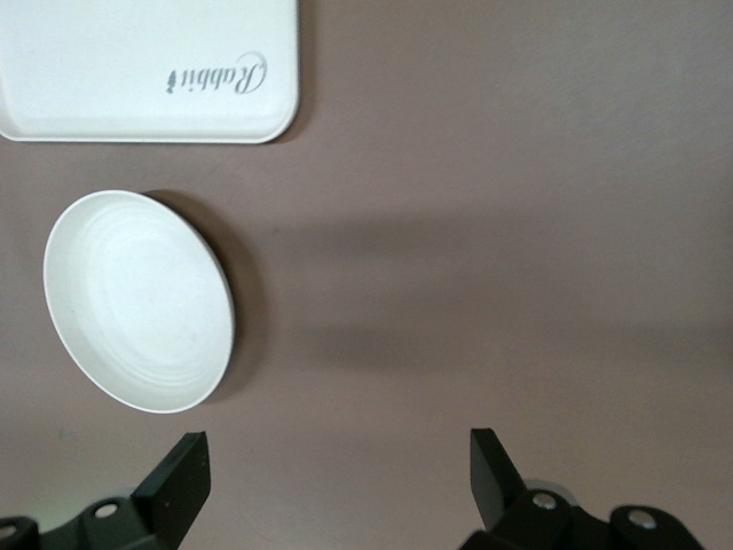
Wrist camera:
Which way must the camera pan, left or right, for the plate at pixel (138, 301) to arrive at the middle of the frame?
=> left
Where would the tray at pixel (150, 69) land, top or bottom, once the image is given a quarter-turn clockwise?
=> top
